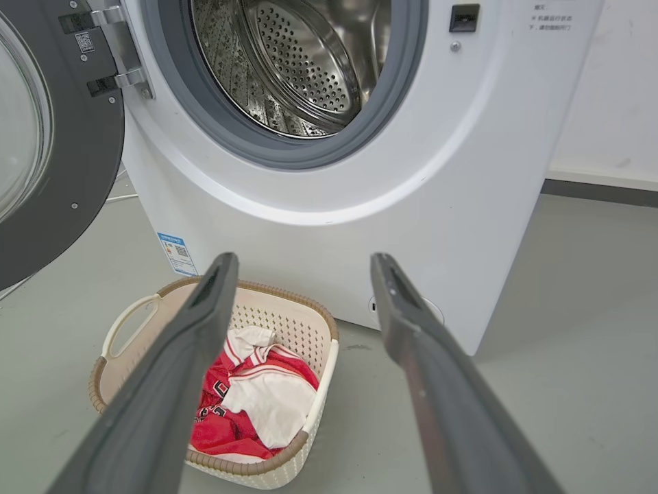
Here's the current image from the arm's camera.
Input: If I'm looking through this camera, how far away is the spot at <439, 345>? Answer in centimeters. Just the number.
Output: 7.8
Input: Point to the steel drum, then give the depth in centimeters.
Output: <300, 61>, 73.7 centimetres
Input: Give the pixel coordinates of a metal hinge.
Output: <115, 47>
Input: checking depth order, the spot at <120, 283> or the spot at <28, 36> nearer the camera?
Output: spot at <28, 36>
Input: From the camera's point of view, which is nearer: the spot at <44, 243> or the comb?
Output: comb not visible
Input: Which is further off, the white wall or the spot at <190, 23>?
Output: white wall
